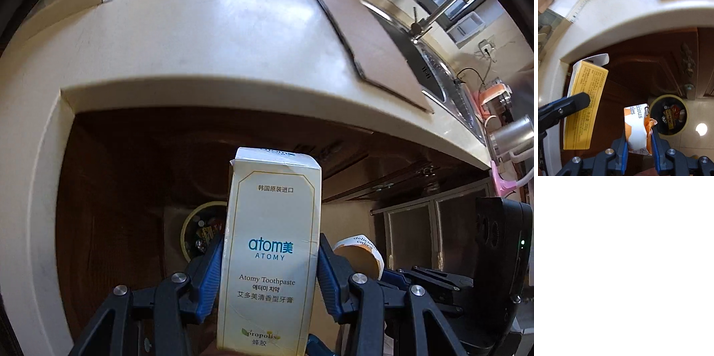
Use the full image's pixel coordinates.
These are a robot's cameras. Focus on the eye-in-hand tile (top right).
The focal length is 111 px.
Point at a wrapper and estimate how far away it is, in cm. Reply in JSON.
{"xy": [638, 129], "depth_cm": 10.1}
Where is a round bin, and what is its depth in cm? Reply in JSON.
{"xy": [669, 115], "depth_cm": 76.9}
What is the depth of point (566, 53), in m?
0.224
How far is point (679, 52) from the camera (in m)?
0.204
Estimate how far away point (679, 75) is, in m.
0.324
